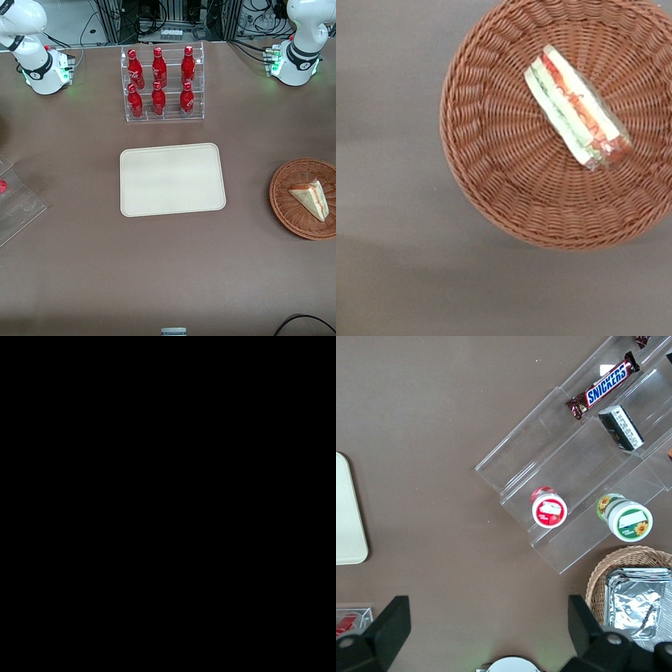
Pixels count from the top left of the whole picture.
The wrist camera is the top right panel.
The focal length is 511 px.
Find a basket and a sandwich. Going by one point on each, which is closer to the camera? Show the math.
Basket: at (499, 178), depth ≈ 60.8 cm
Sandwich: at (576, 108), depth ≈ 50.5 cm
Compare the depths: 50.5 < 60.8
Closer to the camera: sandwich
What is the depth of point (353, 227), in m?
0.65
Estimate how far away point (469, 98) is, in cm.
57.4
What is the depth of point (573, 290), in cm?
66.0
